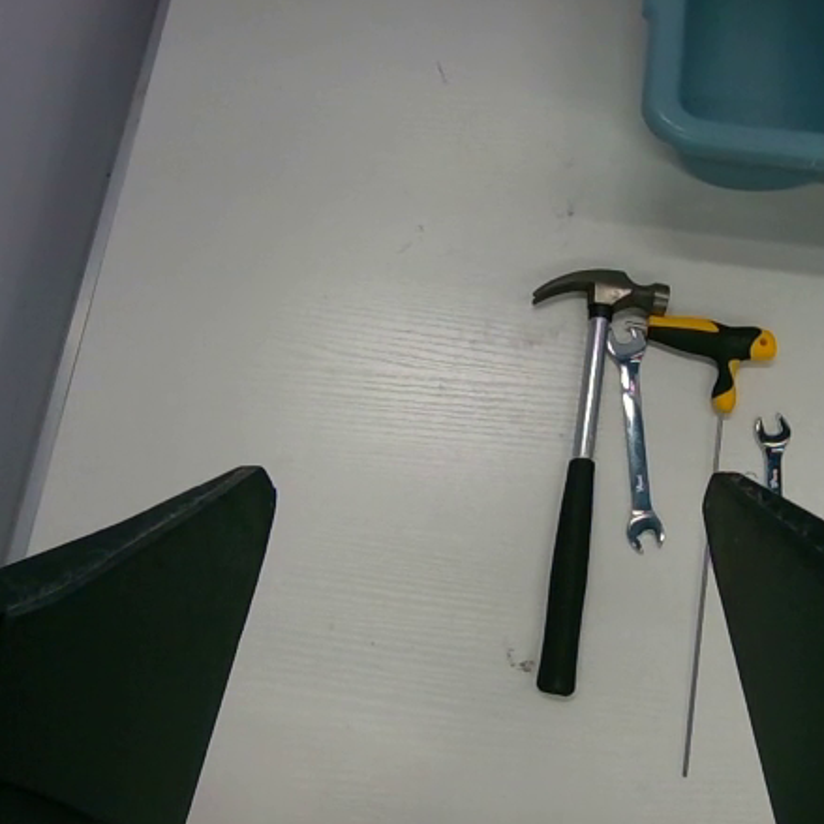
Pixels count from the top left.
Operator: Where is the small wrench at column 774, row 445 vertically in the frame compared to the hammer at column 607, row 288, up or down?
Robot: Down.
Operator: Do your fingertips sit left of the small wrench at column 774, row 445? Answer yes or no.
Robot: Yes.
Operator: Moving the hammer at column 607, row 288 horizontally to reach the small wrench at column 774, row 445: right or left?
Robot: Right.
